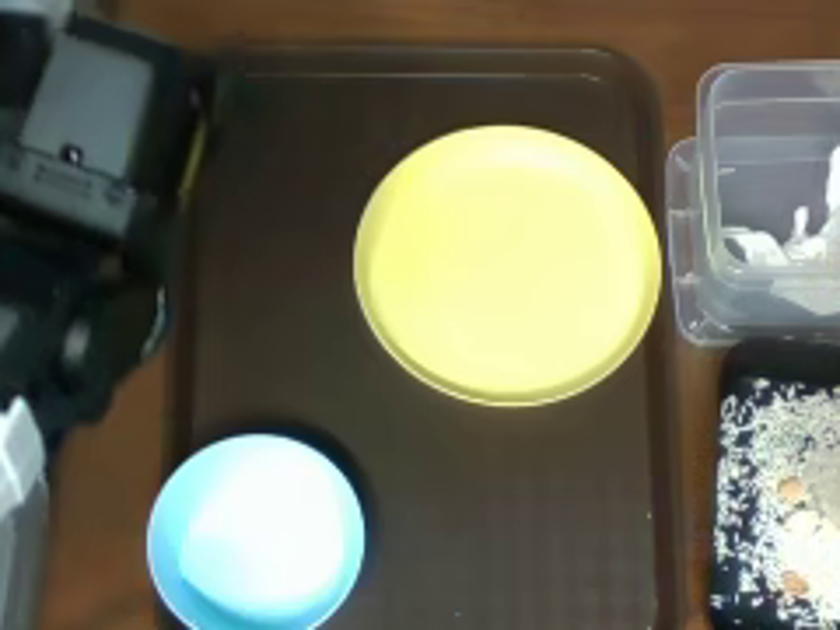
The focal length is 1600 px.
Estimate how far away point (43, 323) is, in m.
0.473
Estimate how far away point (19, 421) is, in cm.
47.3
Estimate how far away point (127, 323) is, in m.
0.520
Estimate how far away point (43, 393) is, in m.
0.487
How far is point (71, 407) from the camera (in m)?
0.518
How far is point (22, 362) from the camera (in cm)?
46.7
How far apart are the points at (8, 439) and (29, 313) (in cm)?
3.8
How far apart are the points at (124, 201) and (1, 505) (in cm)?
11.0
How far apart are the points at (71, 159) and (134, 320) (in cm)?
5.8
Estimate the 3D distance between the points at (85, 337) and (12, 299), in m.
0.025
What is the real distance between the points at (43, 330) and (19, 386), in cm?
1.9
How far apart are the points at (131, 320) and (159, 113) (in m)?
0.076
